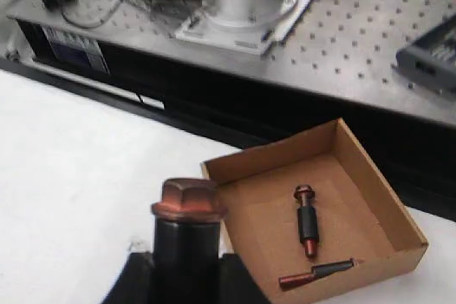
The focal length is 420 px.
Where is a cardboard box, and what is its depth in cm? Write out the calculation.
Pixel: (366, 223)
Edge pixels: (292, 136), (342, 293)
Size in pixels = √((342 - 292)² + (293 - 136)²) = 165 px
Physical size ≈ 16.0 cm
Distance = focal length · physical size / size in pixels = 420 · 16.0 / 165 = 40.7 cm
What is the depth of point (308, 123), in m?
0.48
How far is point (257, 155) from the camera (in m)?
0.44
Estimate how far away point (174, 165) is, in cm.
50.5
